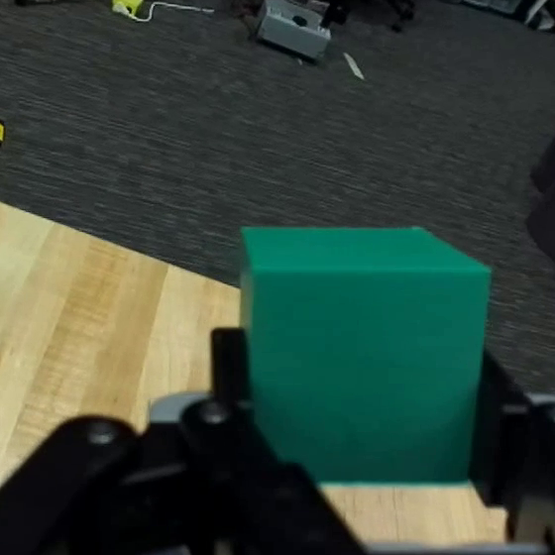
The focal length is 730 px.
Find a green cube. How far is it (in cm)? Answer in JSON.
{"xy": [361, 297], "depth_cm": 13.7}
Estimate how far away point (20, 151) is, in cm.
197.7
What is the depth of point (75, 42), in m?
2.533
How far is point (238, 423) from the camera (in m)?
0.122
